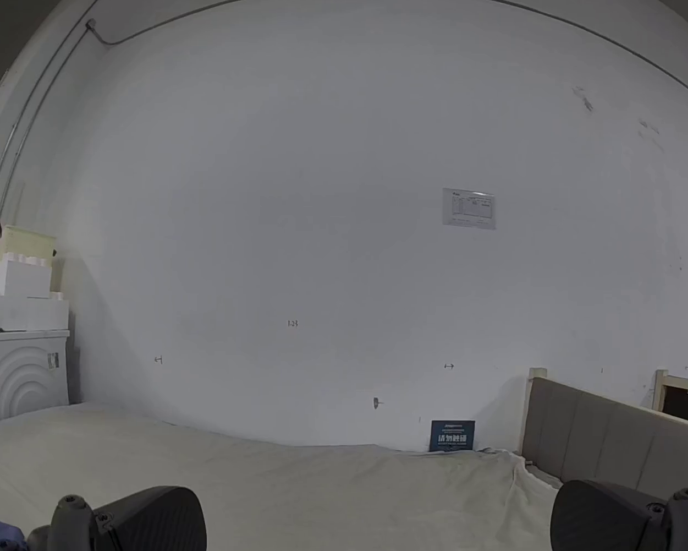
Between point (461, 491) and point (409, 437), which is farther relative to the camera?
point (409, 437)

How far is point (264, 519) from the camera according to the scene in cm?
54.1

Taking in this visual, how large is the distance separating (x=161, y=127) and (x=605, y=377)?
2537 millimetres

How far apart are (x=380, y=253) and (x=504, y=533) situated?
997 mm

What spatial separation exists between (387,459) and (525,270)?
0.903 meters

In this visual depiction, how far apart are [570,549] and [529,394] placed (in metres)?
1.155

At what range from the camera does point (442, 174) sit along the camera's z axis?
4.019 ft

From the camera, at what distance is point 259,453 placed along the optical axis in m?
0.920

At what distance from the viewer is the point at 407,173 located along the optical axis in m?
1.242

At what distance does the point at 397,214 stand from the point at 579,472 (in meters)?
1.073

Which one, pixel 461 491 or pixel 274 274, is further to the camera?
pixel 274 274

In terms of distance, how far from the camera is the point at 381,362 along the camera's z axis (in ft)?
3.684

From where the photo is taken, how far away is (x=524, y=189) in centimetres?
117.7

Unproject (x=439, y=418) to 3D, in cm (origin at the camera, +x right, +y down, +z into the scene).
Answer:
(35.7, 53.8, 105.8)

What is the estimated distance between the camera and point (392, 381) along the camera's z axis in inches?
43.53

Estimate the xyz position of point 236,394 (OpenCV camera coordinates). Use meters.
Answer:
(-0.448, 0.461, 1.161)

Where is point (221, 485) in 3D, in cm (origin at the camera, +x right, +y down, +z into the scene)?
(-35.0, 54.0, 67.2)

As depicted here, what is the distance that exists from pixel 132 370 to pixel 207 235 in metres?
0.732

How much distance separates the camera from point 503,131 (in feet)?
4.043

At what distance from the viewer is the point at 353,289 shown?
3.880 feet

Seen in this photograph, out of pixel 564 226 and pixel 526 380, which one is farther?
pixel 564 226
